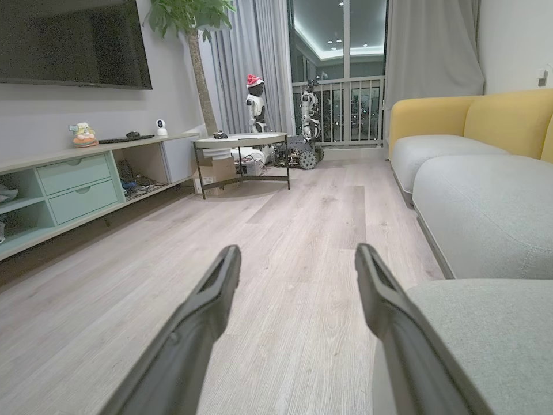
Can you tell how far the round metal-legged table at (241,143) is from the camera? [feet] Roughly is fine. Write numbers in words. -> eight feet
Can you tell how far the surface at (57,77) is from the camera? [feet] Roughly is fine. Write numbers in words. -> six feet
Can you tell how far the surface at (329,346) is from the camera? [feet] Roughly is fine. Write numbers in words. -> three feet
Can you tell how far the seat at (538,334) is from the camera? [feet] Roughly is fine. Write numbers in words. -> one foot
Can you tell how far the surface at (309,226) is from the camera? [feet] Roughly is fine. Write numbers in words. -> six feet
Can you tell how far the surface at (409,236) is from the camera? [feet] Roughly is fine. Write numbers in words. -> five feet
